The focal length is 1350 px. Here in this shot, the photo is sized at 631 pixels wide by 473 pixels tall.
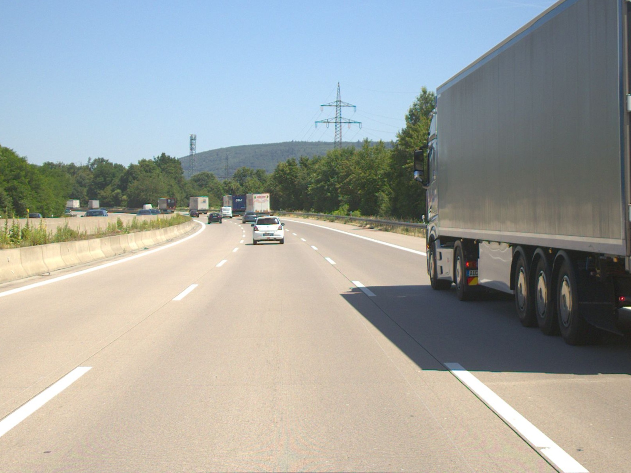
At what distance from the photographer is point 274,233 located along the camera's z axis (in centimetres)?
7138

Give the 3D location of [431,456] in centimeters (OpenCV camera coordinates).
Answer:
(71, 135, 836)

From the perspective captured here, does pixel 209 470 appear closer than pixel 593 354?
Yes

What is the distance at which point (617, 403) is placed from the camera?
1062 centimetres

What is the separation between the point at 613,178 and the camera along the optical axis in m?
13.7

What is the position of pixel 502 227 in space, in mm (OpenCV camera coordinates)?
(2784, -129, 20192)

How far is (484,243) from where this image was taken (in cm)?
2254

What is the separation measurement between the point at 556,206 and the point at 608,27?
10.6 ft

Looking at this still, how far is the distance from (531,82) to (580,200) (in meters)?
3.25

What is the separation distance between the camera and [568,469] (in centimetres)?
796

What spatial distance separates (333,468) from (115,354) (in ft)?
23.9

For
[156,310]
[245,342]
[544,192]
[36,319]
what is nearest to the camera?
[245,342]

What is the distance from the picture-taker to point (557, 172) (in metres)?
16.3

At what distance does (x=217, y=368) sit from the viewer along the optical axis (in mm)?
13194

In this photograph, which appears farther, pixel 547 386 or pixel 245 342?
pixel 245 342

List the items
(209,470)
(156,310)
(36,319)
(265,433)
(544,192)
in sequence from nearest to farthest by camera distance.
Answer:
(209,470) → (265,433) → (544,192) → (36,319) → (156,310)

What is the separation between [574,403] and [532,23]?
317 inches

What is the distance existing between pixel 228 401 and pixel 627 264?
4982mm

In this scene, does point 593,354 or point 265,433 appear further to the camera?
point 593,354

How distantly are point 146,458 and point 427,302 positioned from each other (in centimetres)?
1444

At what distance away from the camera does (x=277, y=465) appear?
8.13 metres

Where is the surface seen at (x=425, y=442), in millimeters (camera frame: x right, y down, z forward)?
(717, 1336, 8830)

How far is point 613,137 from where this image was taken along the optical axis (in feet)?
44.7
